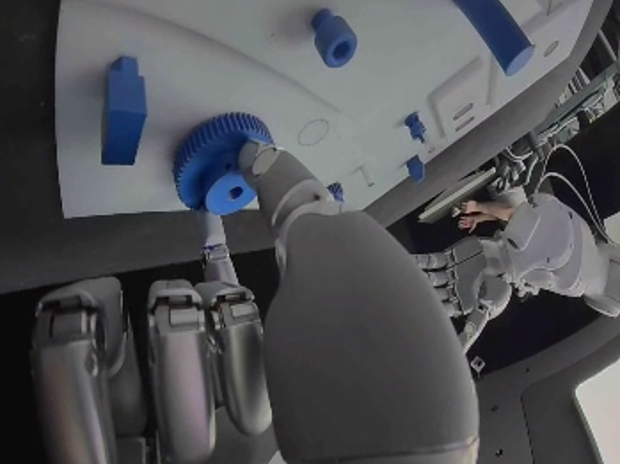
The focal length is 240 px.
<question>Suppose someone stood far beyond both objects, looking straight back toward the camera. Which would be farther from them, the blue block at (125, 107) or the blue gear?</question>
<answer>the blue block</answer>
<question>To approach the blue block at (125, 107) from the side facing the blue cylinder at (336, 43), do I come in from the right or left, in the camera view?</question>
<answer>right</answer>
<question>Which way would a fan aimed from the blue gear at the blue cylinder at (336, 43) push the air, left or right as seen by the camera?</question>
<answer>right</answer>
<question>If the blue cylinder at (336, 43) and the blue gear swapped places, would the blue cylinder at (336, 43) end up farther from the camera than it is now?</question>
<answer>yes</answer>
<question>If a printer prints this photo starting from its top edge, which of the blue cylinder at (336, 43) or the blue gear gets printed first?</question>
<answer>the blue cylinder</answer>
